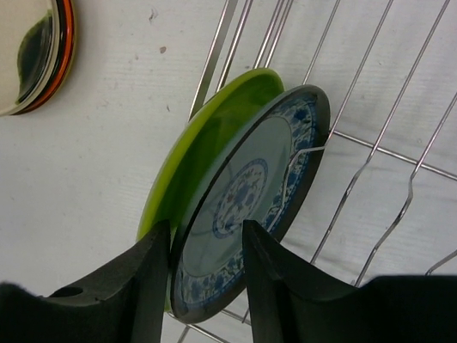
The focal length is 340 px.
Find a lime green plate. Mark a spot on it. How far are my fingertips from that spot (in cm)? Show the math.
Where the fingertips would meet: pixel (204, 229), depth ~ 14.9 cm
Lime green plate: pixel (205, 131), depth ~ 13.6 cm
Ahead = object depth - fingertip depth = 13.6 - 14.9 = -1.3 cm
Right of the fingertips ~ 0.0 cm
Down from the fingertips ~ -4.1 cm
Total distance = sqrt(ahead**2 + right**2 + down**2) = sqrt((-1.3)**2 + 0.0**2 + (-4.1)**2) = 4.3 cm
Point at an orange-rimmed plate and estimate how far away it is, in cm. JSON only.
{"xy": [63, 19], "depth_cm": 26.2}
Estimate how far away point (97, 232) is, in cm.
32.9
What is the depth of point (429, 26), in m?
0.22
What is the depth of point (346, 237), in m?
0.27
